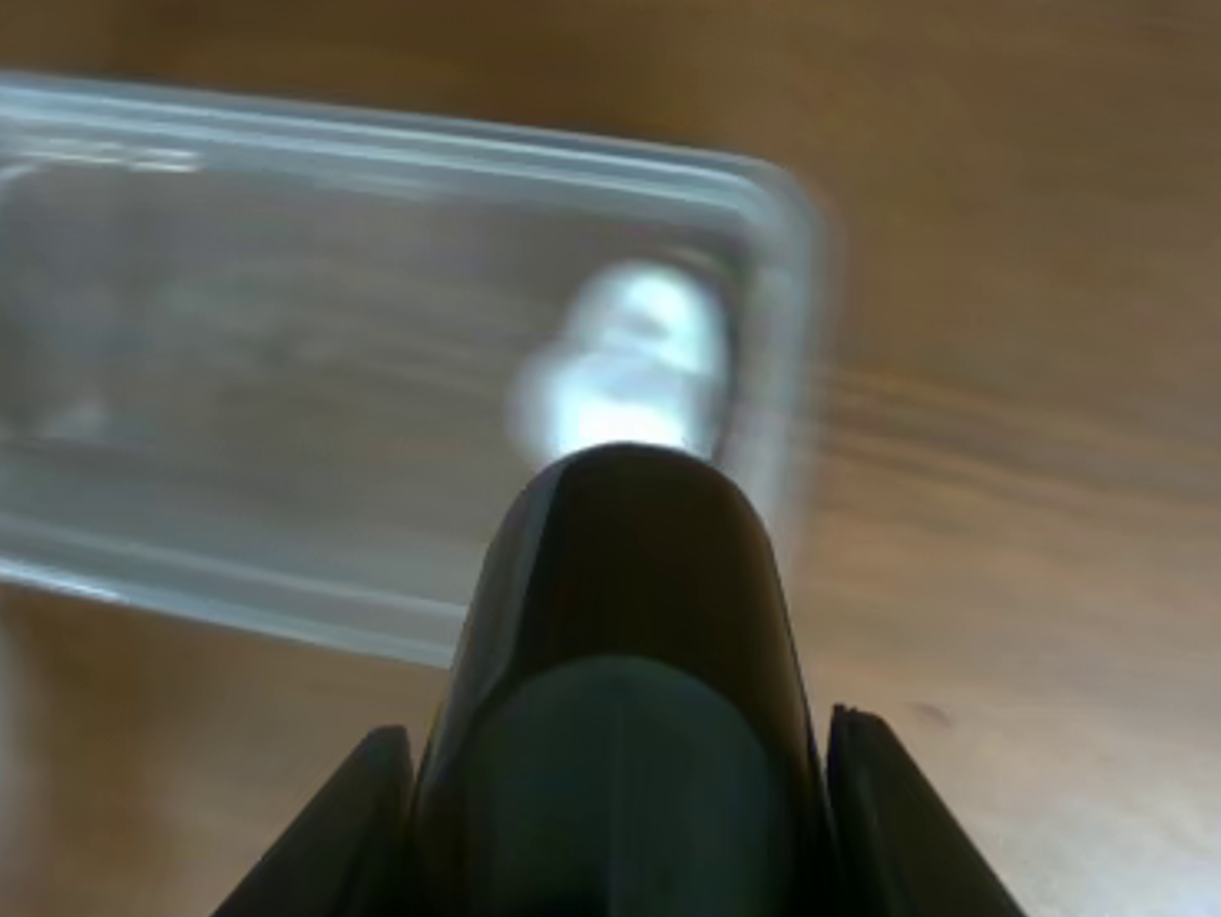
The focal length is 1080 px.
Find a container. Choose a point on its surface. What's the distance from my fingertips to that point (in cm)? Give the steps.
Where the fingertips would meet: at (567, 788), depth: about 9.5 cm
Container: at (177, 349), depth: about 38.6 cm
Ahead = object depth - fingertip depth = 38.6 - 9.5 = 29.1 cm
Right of the fingertips: about -14.1 cm
Down from the fingertips: about -5.1 cm
Total distance = sqrt(ahead^2 + right^2 + down^2) = sqrt(29.1^2 + (-14.1)^2 + (-5.1)^2) = 32.7 cm
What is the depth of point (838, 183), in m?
0.34
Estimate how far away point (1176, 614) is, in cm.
33.0
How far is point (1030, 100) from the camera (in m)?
0.33
